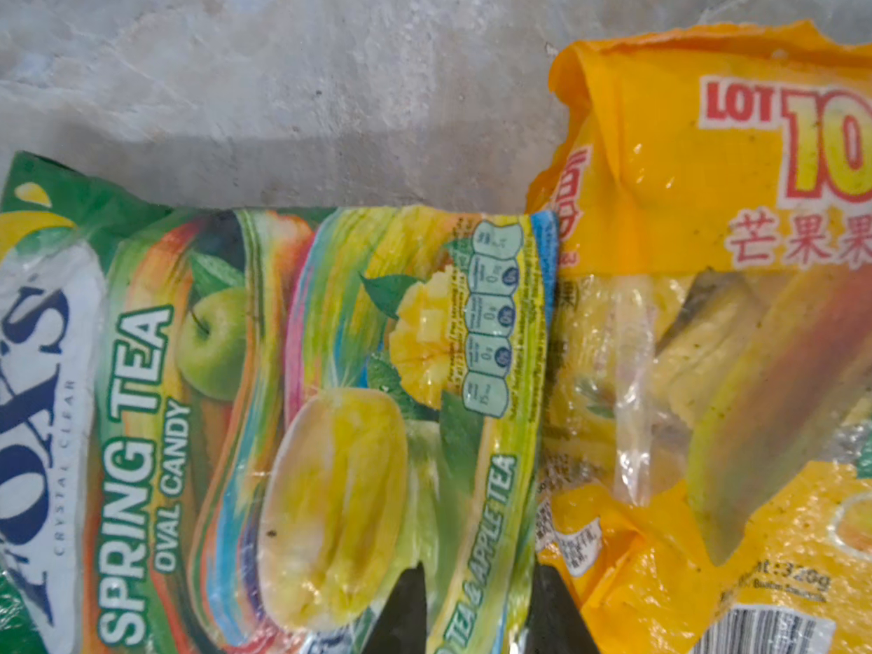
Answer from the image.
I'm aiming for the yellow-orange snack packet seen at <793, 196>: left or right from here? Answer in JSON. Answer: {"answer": "right"}
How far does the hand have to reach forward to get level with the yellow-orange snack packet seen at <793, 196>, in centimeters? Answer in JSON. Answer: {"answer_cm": 3.9}
